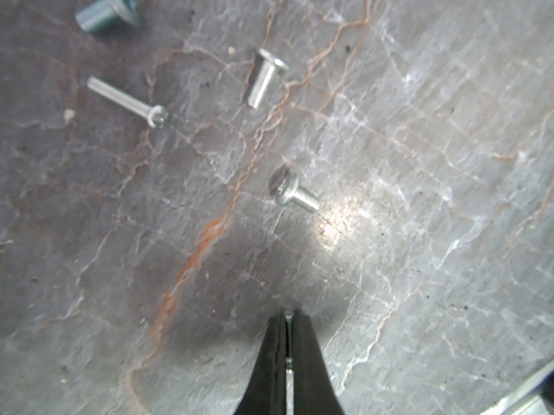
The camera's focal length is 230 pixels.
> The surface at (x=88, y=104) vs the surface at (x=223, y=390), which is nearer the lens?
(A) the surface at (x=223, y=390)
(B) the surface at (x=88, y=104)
B
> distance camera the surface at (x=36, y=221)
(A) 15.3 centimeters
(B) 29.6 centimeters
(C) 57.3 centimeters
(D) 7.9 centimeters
D
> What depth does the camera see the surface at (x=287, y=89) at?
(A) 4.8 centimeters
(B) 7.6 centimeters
B
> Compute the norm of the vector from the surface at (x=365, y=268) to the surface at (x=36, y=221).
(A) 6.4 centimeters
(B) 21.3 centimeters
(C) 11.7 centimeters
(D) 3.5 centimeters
C
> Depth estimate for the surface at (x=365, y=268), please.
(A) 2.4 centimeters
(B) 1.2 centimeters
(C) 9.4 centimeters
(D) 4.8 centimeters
C
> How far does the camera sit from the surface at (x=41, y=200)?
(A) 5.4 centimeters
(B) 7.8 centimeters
B
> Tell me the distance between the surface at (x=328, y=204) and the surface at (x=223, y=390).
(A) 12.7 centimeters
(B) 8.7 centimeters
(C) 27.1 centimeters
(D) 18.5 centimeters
B
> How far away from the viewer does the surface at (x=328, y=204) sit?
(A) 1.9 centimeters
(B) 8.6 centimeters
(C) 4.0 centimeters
B
